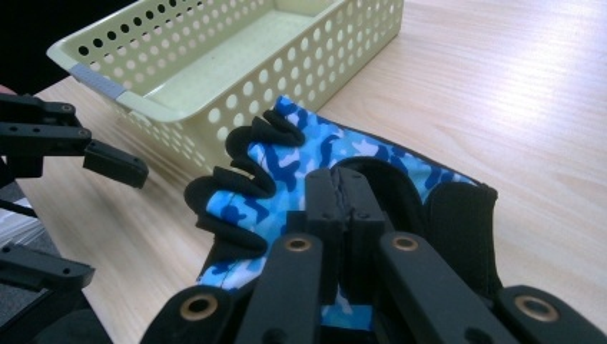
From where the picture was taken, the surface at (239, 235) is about 111 mm away.
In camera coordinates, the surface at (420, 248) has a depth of 67 mm.
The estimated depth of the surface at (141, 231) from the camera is 231 mm.
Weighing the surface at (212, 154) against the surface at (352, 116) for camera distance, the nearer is the surface at (212, 154).
